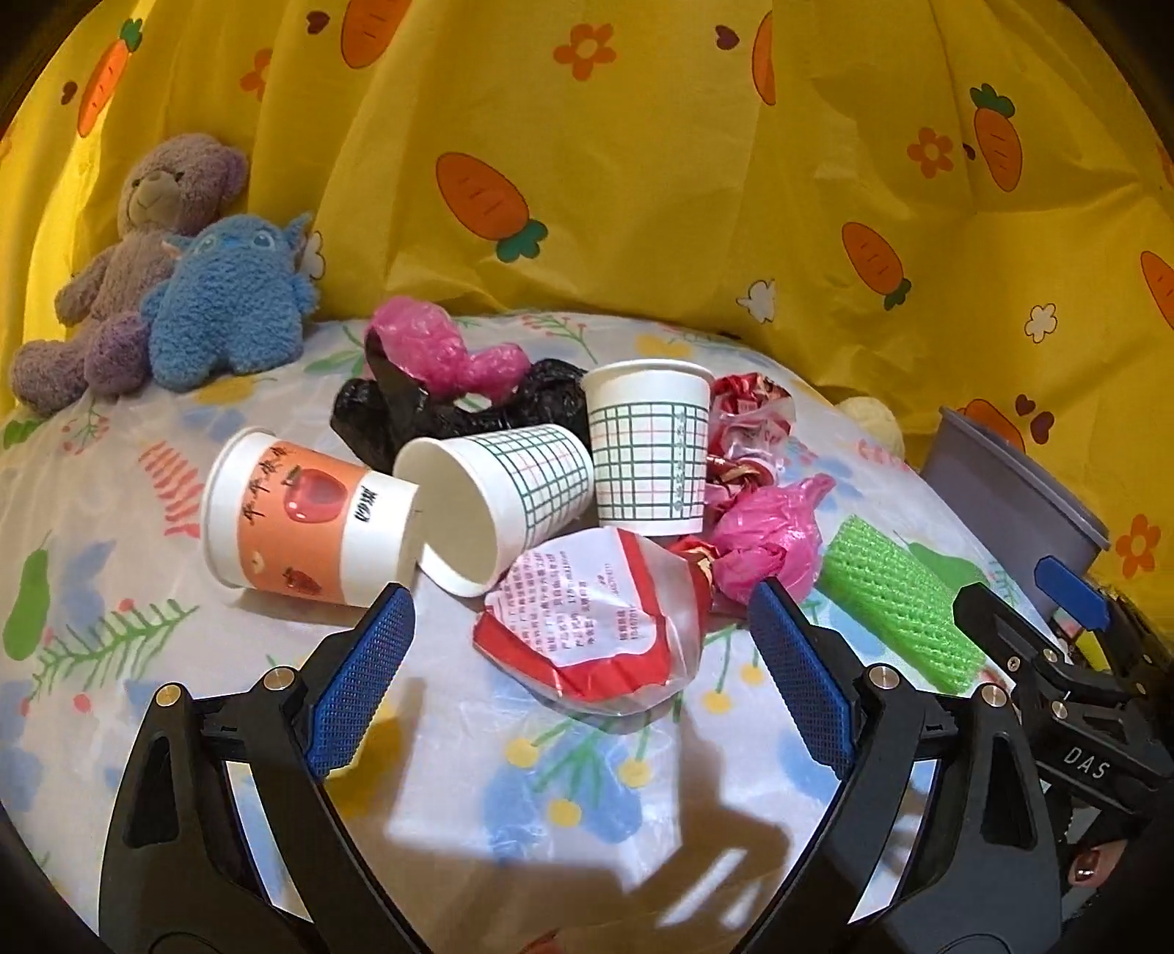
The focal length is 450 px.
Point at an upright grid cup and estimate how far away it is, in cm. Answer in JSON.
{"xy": [650, 448], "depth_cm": 19.4}
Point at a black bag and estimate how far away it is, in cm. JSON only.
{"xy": [441, 411], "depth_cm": 20.0}
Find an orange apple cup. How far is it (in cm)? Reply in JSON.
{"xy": [309, 514], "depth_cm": 13.4}
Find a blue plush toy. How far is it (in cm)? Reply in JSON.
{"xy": [221, 308], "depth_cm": 28.7}
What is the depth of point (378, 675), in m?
0.088
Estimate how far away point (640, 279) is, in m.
0.486
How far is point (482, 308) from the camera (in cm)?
50.3
